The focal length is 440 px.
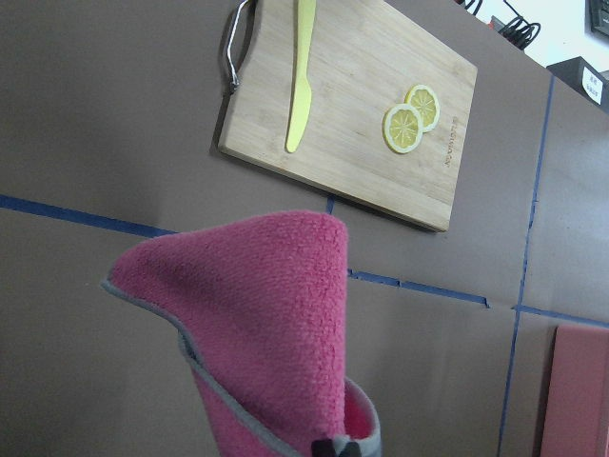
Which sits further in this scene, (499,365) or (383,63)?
(499,365)

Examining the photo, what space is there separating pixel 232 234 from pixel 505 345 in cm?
62.3

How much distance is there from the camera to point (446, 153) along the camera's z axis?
590 millimetres

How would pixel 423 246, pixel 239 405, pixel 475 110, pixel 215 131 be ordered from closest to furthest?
pixel 239 405 → pixel 215 131 → pixel 423 246 → pixel 475 110

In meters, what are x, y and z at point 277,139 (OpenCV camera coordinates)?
(-0.028, -0.094, 0.454)

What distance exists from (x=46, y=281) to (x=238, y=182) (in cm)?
19.1

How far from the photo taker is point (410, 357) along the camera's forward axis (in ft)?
1.901

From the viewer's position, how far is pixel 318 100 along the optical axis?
480 millimetres

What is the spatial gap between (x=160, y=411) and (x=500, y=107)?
623 millimetres

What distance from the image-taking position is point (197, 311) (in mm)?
208

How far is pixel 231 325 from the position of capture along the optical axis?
0.195m

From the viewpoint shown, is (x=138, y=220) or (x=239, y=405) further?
(x=138, y=220)

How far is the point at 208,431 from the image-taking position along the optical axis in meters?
0.432

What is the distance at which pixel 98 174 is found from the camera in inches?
14.91

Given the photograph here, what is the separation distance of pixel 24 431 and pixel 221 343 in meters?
0.265

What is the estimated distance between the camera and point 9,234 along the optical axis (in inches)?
13.57

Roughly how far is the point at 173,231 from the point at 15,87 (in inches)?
6.65

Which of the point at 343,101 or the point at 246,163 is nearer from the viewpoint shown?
the point at 246,163

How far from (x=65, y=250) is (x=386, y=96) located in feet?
1.257

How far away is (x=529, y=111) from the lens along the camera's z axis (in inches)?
28.28

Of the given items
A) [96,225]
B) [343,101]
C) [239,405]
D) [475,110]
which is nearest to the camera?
[239,405]

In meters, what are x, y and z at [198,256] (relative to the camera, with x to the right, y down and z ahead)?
(-0.049, 0.012, 0.205)

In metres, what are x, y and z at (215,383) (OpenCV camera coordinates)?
(-0.039, 0.067, 0.195)
